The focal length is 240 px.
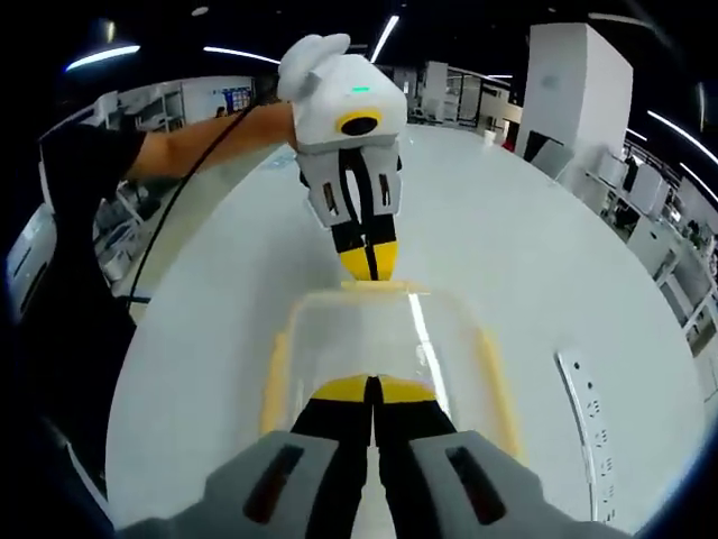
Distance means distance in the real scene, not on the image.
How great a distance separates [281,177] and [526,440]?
70.9 centimetres

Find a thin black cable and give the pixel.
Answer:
[164,217]

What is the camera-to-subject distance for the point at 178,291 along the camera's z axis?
10.64 inches

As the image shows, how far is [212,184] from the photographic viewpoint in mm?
2601

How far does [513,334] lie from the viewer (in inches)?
9.24

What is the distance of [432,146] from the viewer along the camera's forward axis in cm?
85.8

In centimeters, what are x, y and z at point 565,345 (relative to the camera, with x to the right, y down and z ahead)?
(24.6, 9.0, 21.5)

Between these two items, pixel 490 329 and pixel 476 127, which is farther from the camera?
pixel 476 127

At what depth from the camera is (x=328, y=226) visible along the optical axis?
6.93 inches

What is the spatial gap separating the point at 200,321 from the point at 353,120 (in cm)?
28.2

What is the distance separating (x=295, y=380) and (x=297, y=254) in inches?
7.40

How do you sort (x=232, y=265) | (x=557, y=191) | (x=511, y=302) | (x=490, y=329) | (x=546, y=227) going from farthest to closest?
(x=557, y=191) → (x=546, y=227) → (x=232, y=265) → (x=511, y=302) → (x=490, y=329)

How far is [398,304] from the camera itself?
268mm

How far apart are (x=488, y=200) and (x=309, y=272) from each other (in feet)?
1.430

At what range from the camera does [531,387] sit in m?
0.184

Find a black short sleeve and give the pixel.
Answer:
(84, 152)

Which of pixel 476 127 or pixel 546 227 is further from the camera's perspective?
pixel 476 127

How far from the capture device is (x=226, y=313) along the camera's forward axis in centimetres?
25.0

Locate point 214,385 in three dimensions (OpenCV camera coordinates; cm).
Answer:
(-16.1, 11.4, 18.3)
